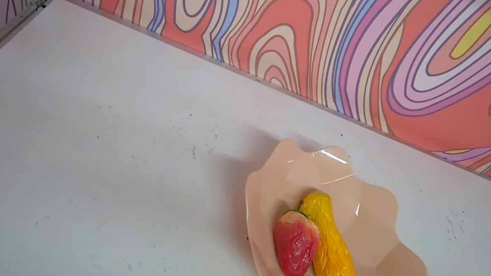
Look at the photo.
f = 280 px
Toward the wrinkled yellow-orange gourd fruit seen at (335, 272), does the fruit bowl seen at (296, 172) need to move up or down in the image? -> Down.
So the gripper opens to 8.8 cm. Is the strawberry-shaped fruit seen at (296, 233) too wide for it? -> No.
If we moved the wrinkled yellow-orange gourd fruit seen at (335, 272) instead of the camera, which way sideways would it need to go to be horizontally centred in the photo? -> Left.
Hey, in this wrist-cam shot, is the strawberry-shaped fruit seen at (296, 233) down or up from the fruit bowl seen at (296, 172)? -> Down.
